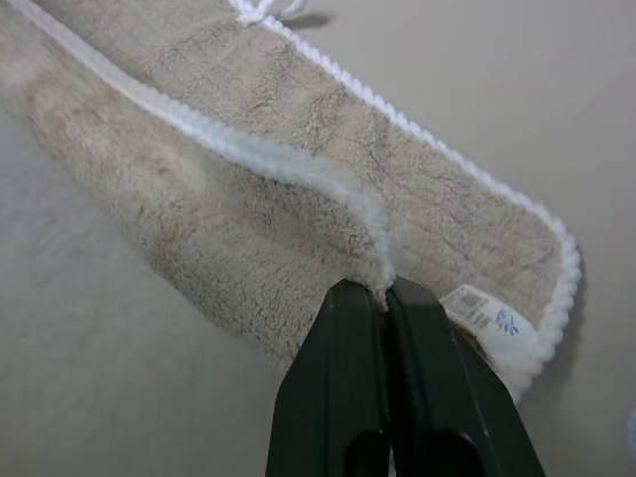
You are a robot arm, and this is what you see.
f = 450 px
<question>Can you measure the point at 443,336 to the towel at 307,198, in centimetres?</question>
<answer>approximately 4.5cm</answer>
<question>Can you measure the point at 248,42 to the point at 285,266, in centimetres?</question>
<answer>approximately 13.3cm</answer>
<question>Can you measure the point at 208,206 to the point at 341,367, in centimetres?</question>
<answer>approximately 7.4cm</answer>
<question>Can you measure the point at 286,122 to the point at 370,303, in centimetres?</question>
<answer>approximately 12.0cm</answer>
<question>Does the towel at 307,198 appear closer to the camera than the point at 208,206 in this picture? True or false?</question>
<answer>true</answer>
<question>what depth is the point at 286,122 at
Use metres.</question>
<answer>approximately 0.181m</answer>
